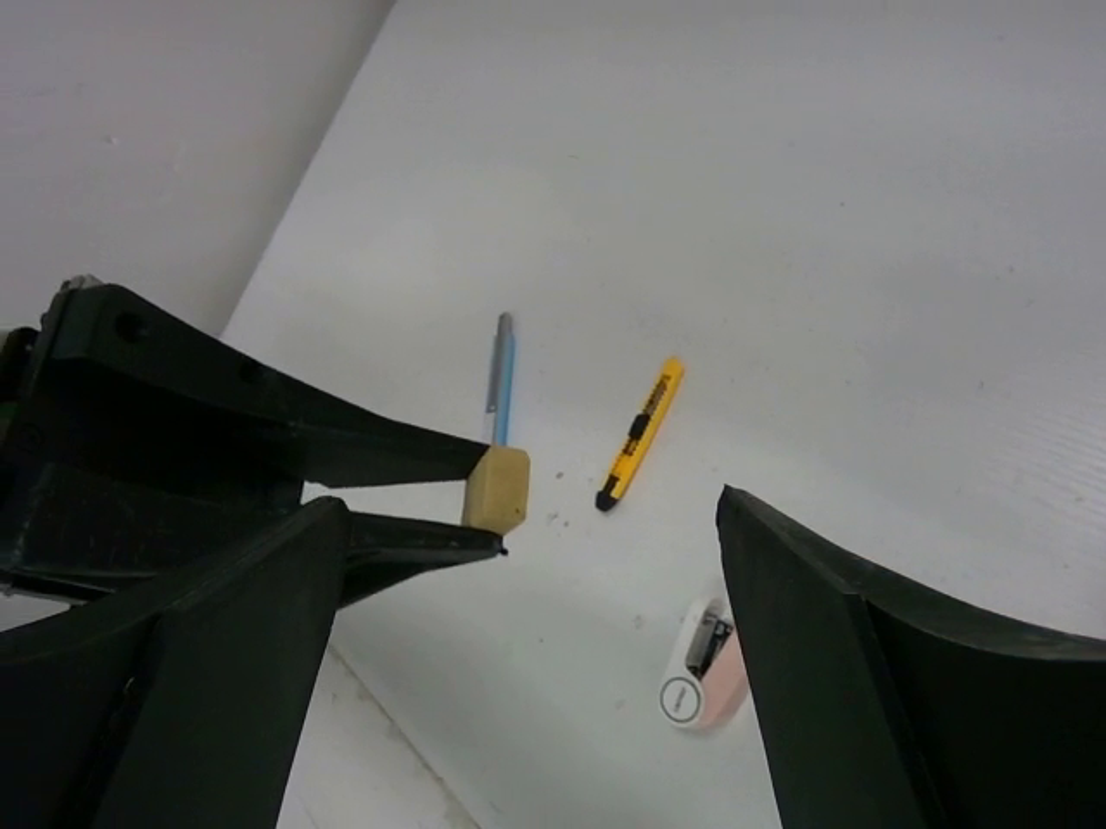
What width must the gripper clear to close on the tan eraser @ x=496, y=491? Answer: Probably around 1.8 centimetres.
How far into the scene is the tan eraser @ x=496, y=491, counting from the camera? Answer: Around 19.6 centimetres.
